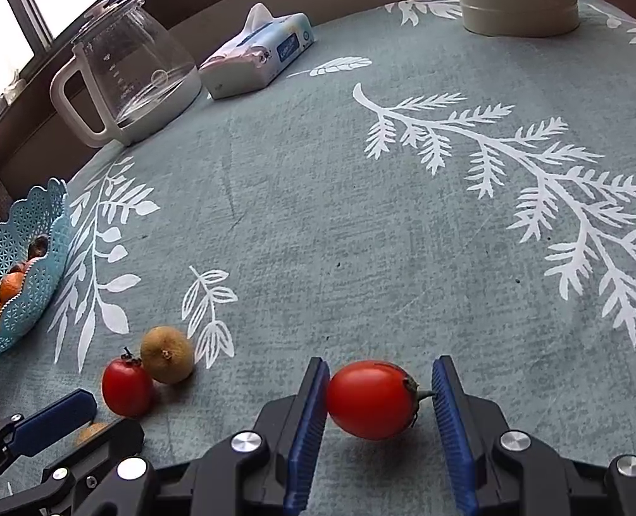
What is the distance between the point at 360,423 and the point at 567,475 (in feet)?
0.199

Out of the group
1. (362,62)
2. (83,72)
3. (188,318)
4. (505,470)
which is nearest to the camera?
(505,470)

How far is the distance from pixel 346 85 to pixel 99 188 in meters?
0.316

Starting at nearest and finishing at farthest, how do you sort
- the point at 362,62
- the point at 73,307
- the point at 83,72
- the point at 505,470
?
the point at 505,470, the point at 73,307, the point at 362,62, the point at 83,72

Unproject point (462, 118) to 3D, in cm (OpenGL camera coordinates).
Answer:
(8.7, 8.8, -21.8)

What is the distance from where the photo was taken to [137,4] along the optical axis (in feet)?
1.358

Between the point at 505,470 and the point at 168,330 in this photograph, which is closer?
the point at 505,470

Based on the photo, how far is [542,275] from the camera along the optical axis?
0.434 feet

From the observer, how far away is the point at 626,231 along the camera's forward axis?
126 millimetres

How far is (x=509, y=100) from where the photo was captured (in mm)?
214

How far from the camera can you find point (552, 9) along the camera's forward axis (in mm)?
255

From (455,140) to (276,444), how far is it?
188 millimetres

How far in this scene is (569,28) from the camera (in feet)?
0.868

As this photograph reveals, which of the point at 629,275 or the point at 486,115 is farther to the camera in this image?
the point at 486,115

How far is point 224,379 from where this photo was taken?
6.49 inches

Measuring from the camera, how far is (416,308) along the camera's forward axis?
0.489ft

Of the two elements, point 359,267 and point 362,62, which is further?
point 362,62

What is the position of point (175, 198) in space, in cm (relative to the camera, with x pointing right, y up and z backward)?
(-11.7, 4.8, -30.2)

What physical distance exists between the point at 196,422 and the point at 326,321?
0.074 meters

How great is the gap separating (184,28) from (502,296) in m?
0.709

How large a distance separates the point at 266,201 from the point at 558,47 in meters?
0.265

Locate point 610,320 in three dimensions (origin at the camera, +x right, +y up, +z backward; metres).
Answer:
(0.102, -0.022, -0.107)

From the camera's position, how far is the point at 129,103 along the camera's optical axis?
0.481 meters
